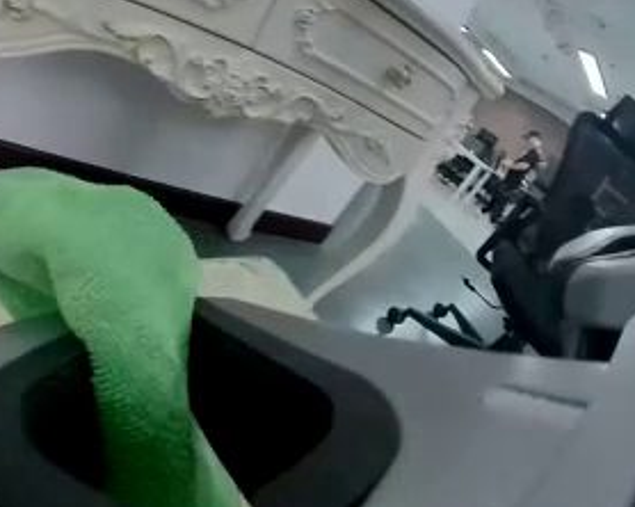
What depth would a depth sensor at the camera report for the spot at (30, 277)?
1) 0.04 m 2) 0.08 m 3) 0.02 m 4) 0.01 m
2)
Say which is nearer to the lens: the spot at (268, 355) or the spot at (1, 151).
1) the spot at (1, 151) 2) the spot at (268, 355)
2)
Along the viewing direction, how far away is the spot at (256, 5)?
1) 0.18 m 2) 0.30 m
2)
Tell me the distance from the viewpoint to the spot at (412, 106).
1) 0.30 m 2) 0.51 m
2)
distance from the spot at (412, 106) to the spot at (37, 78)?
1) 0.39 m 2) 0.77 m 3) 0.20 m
2)
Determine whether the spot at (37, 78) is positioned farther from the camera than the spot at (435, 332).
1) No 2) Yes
1)
